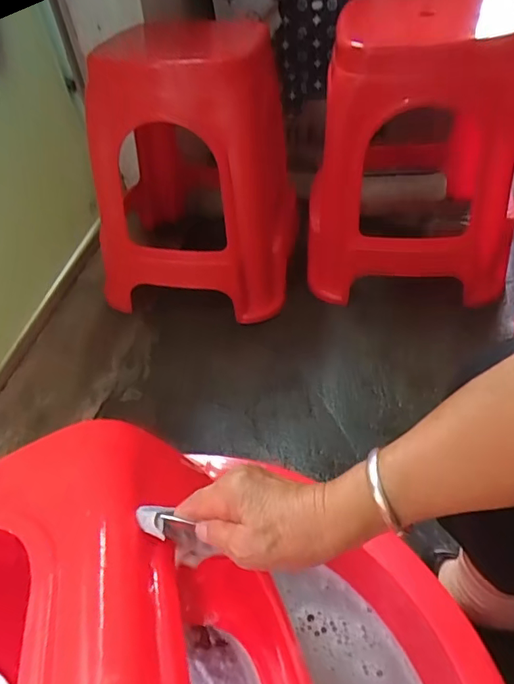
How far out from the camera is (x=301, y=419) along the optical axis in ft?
2.92

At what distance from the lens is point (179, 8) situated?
38.64 inches

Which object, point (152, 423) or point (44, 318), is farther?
point (44, 318)

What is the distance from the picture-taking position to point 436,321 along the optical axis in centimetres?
102.7

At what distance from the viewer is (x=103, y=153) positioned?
86.5 centimetres

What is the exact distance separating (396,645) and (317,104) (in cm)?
103.9

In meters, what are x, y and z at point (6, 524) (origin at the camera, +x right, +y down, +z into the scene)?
(-0.198, 0.144, 0.407)

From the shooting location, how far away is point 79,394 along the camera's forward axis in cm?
98.0

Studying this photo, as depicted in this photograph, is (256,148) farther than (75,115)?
No

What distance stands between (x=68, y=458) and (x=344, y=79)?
681 millimetres

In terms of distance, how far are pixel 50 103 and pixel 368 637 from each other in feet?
3.58

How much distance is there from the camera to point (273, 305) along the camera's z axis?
1038 millimetres

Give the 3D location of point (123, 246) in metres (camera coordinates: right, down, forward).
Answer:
(-0.251, -0.179, 0.967)

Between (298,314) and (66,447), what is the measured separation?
0.66 m

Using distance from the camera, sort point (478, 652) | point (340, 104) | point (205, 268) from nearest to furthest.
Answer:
point (478, 652), point (340, 104), point (205, 268)

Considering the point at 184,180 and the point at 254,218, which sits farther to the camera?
the point at 184,180

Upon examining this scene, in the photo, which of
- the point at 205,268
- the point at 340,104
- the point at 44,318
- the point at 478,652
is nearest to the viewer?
the point at 478,652

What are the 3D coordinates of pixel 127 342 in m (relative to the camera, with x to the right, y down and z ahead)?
(-0.257, 0.001, 1.028)

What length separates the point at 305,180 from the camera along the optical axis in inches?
50.36

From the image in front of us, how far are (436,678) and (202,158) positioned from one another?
950 mm

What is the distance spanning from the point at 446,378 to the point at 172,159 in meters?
0.72

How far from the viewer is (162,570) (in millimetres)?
379

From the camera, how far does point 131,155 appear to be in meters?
1.10
